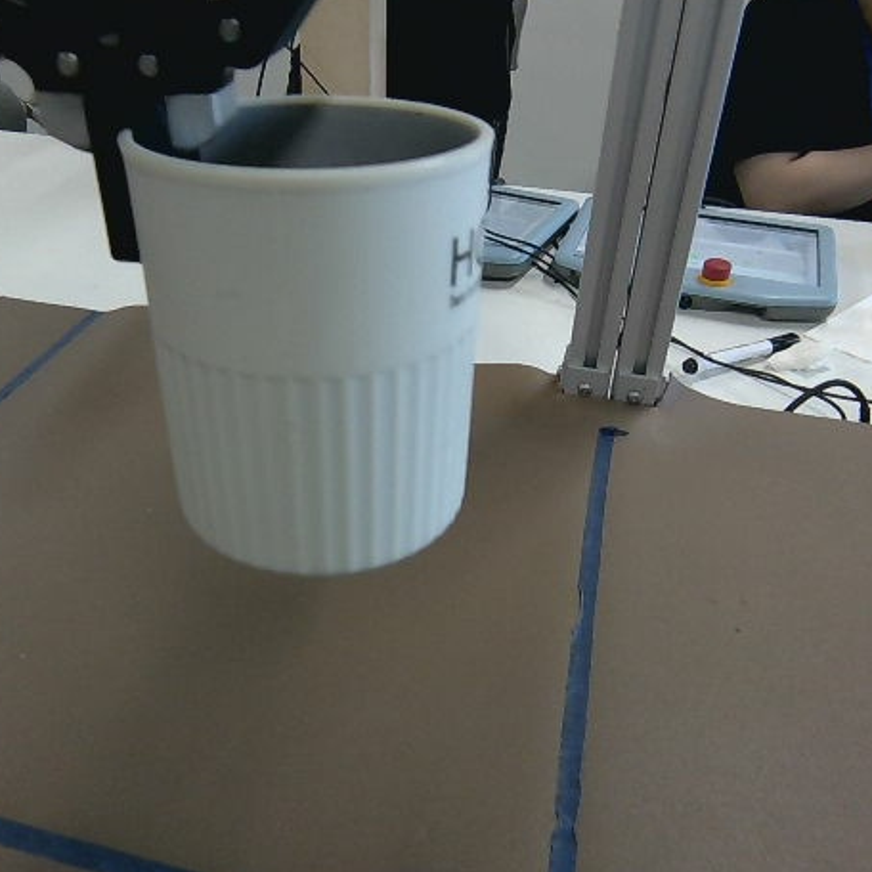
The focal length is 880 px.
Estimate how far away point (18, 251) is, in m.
1.046
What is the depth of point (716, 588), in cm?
46.2
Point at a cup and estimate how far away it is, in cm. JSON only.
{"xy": [312, 251], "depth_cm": 18.5}
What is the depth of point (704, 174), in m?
0.503
